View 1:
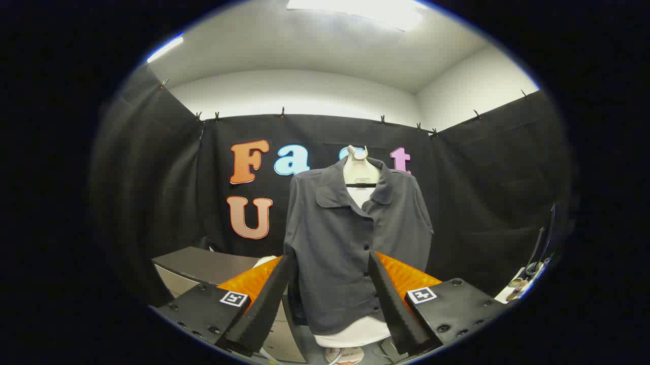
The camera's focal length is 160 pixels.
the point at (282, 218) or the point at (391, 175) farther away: the point at (282, 218)
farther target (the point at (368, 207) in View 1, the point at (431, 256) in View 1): the point at (431, 256) in View 1
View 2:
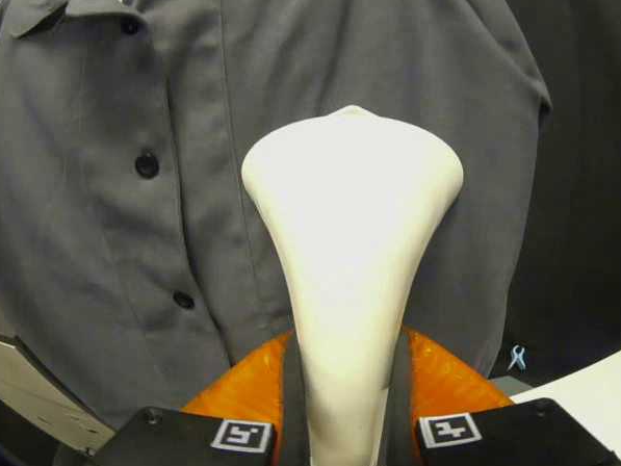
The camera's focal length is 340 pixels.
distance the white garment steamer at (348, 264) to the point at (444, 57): 149 millimeters
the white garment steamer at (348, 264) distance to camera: 122 millimeters
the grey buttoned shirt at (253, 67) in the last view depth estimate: 157 millimeters
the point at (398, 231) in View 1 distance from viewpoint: 419 millimeters
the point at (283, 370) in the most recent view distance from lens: 110 millimeters
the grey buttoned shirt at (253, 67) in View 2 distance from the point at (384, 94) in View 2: 74 millimeters
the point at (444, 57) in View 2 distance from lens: 158 millimeters
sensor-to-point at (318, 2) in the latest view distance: 144 millimeters
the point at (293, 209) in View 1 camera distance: 423 millimeters
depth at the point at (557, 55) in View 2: 659 millimeters
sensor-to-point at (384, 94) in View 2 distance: 164 millimeters
